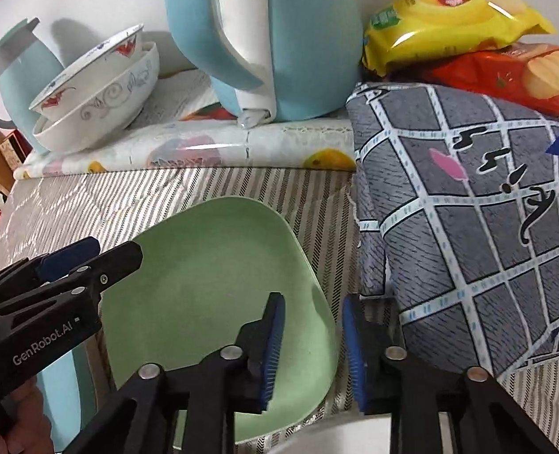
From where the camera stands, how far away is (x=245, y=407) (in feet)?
0.20

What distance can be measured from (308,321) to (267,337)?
2.08 inches

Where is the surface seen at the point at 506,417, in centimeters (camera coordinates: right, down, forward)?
(5.5, 4.9, 3.7)

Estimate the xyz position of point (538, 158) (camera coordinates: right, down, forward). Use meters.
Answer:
(0.157, -0.044, 0.107)

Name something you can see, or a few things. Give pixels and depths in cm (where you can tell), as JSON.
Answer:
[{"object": "light blue kettle", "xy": [273, 18], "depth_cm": 14.2}, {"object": "pale green plate", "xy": [211, 284], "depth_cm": 16.8}, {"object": "light blue plate", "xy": [64, 395]}, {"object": "pale thermos jug", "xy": [20, 72]}, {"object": "grey checked cloth", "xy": [507, 217], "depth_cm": 11.4}]

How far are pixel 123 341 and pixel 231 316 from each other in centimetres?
7.9

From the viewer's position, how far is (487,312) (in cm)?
8.2

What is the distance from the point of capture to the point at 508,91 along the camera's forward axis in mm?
126

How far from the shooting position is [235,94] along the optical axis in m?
0.20

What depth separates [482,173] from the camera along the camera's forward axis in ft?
0.40

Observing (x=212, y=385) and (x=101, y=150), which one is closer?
(x=212, y=385)

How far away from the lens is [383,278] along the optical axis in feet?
0.46

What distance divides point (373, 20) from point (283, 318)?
24.8 cm

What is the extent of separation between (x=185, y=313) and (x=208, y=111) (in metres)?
0.20

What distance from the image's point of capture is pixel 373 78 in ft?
0.69

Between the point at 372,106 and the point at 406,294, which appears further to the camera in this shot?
the point at 372,106

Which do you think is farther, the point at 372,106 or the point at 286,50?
the point at 286,50

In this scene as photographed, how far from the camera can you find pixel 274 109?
200 millimetres
